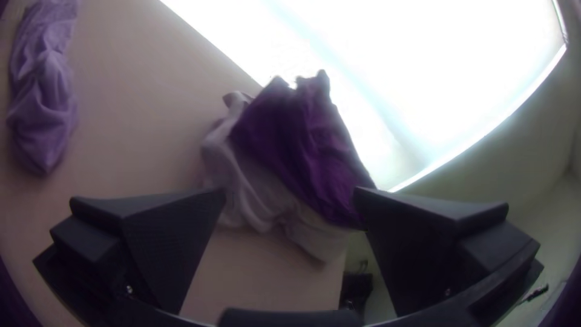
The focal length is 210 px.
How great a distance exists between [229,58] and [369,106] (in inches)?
18.02

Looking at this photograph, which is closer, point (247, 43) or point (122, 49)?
point (122, 49)

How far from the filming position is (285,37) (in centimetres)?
59.1

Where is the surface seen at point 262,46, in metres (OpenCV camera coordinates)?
(-0.093, -0.298, 0.620)

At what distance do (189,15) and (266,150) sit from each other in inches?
20.16

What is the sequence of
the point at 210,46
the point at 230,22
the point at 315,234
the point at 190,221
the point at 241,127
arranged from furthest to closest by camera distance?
the point at 230,22, the point at 210,46, the point at 315,234, the point at 241,127, the point at 190,221

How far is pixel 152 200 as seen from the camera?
55 millimetres

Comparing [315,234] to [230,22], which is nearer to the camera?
[315,234]

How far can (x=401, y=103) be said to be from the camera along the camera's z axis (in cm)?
61.5

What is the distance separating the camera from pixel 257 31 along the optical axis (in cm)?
59.3

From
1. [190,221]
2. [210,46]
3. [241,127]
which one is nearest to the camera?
[190,221]

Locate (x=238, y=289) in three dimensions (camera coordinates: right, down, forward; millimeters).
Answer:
(-70, 199, 215)

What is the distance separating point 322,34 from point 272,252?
576mm

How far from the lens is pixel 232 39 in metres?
0.584

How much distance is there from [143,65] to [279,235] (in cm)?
38.8

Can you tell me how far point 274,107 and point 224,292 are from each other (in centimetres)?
25.3

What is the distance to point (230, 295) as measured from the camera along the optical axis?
0.668ft

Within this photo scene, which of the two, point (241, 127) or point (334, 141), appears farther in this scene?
point (334, 141)

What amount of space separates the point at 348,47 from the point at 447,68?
0.343 meters

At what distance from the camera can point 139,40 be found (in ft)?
1.017

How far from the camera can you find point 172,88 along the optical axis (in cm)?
32.1

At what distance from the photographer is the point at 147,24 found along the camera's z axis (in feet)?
1.128

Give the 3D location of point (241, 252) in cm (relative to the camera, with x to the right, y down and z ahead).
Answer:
(-7.0, 15.9, 25.3)
